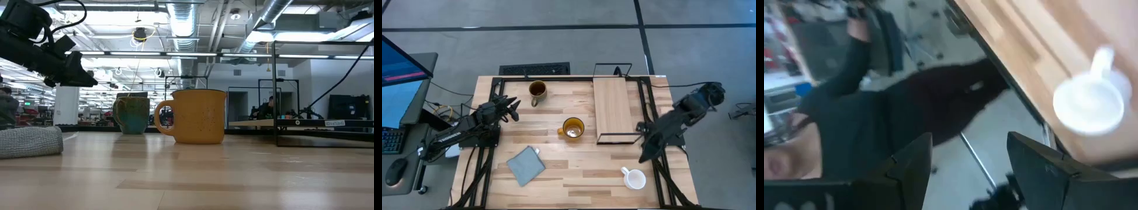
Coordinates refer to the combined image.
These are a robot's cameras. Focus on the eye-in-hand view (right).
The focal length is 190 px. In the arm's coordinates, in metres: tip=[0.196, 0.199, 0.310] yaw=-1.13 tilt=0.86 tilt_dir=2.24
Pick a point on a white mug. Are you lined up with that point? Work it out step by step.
White mug: at (1088, 101)
Spot straight below the gripper: (1113, 48)
Error right in the picture ≈ 0.000 m
Error up in the picture ≈ -0.089 m
Picture right, in the arm's axes = (cos(yaw), sin(yaw)) = (cos(-1.13), sin(-1.13)) = (0.427, -0.904)
Picture up, in the arm's axes = (-sin(yaw), cos(yaw)) = (0.904, 0.427)
Move = error right * picture right + error up * picture up = 0.000 * (0.427, -0.904) + (-0.089) * (0.904, 0.427) = (-0.080, -0.038) m
New position = tip + move = (0.196, 0.199) + (-0.080, -0.038) = (0.116, 0.161) m
Length of the move = sqrt((-0.080)^2 + (-0.038)^2) = 0.089 m
Lined up (within 0.02 m)? 0.089 >= 0.02, so no
